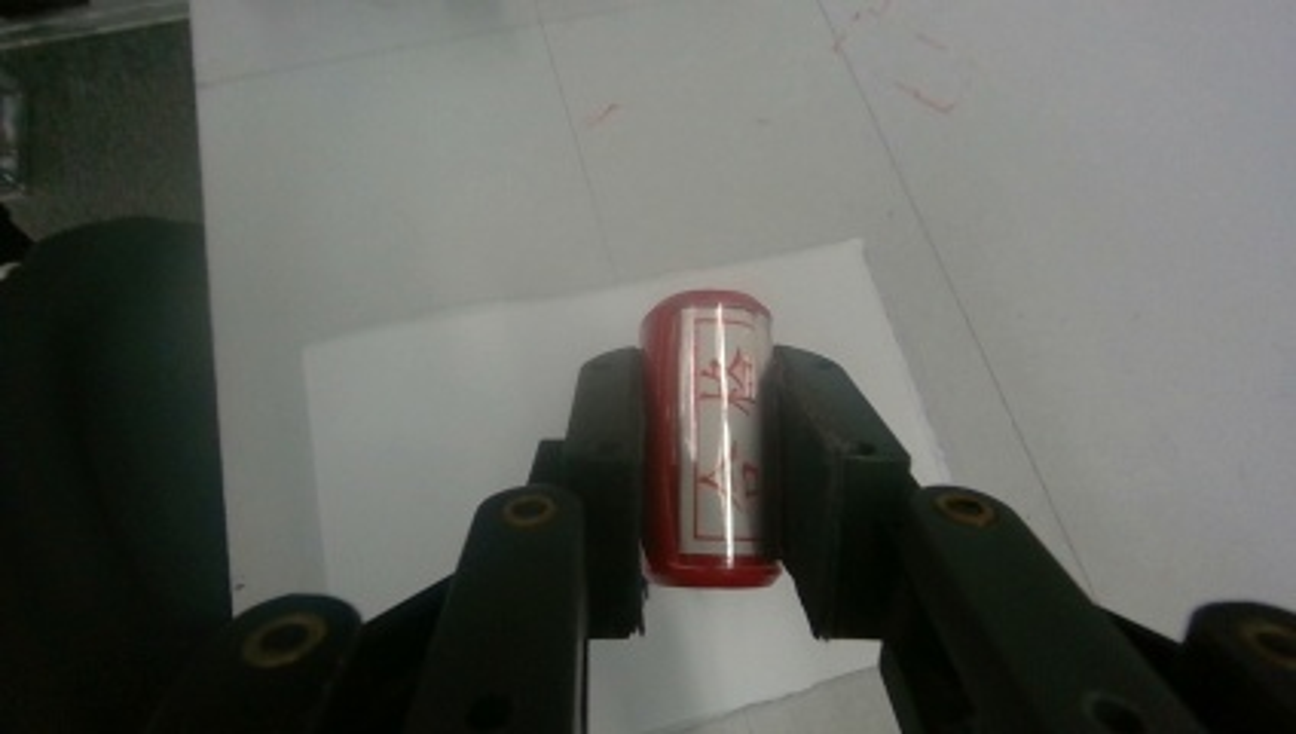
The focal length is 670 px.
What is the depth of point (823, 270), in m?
0.185
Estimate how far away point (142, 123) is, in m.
0.869
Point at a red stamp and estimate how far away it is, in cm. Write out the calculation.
Pixel: (707, 444)
Opposite edges: (705, 291), (712, 585)
Span in the image = √((712 − 705)² + (585 − 291)²) = 294 px
Physical span ≈ 4.1 cm
Distance = focal length × physical span / span in the image = 670 × 4.1 / 294 = 9.3 cm
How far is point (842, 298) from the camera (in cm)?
18.2
